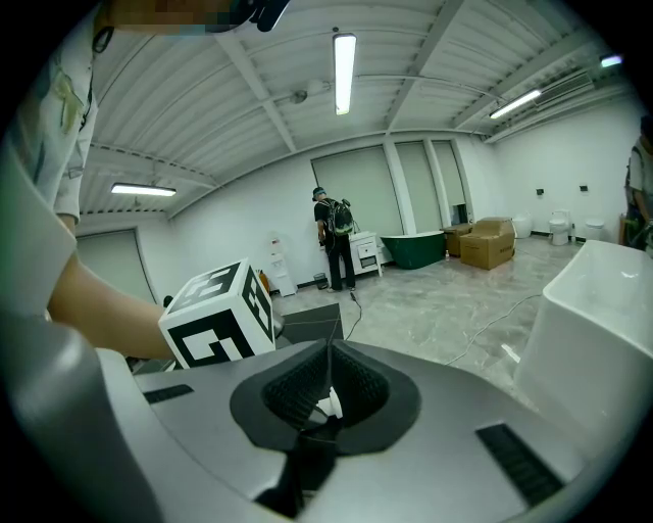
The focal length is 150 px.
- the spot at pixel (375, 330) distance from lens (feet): 5
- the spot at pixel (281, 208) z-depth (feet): 10
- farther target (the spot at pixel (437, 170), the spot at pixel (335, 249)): spot at pixel (437, 170)
